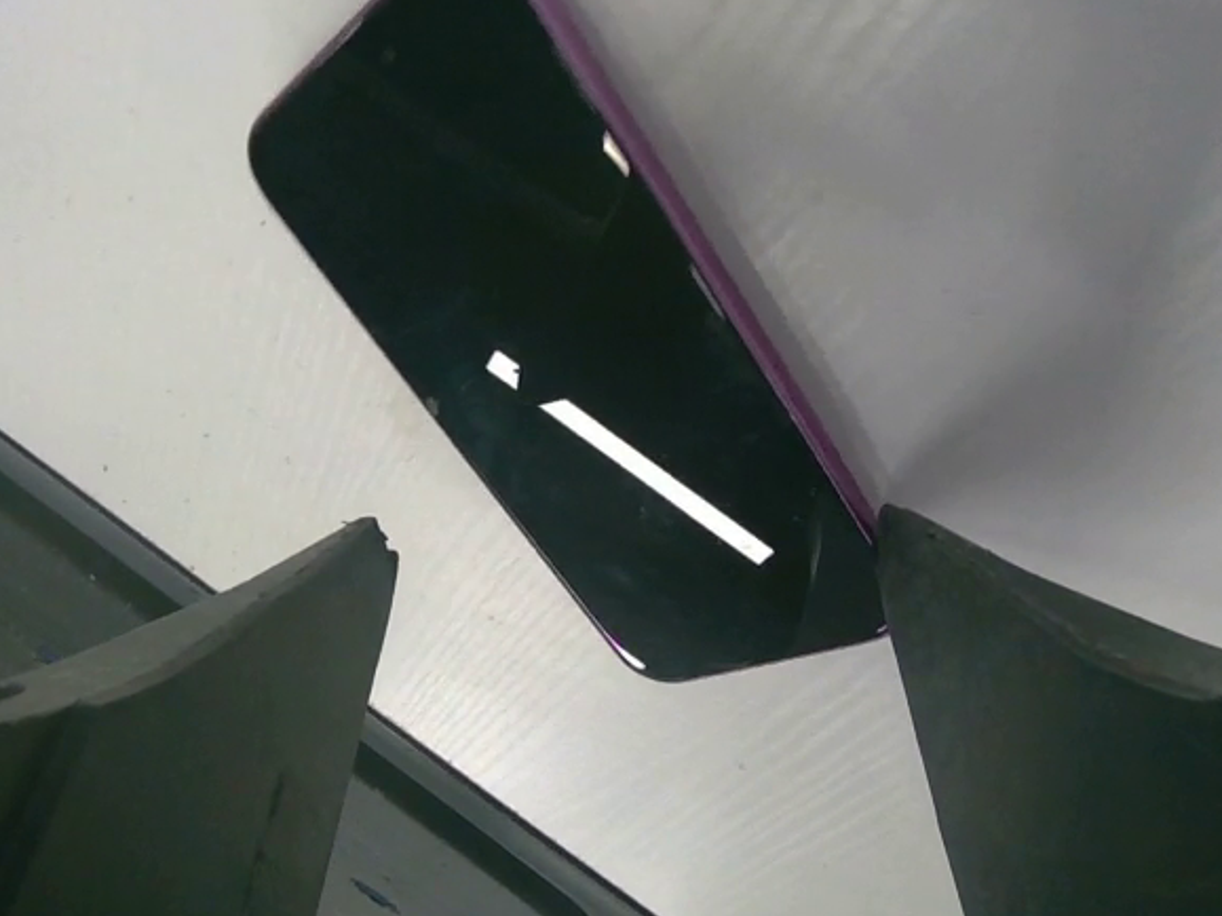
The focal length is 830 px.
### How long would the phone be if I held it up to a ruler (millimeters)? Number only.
146

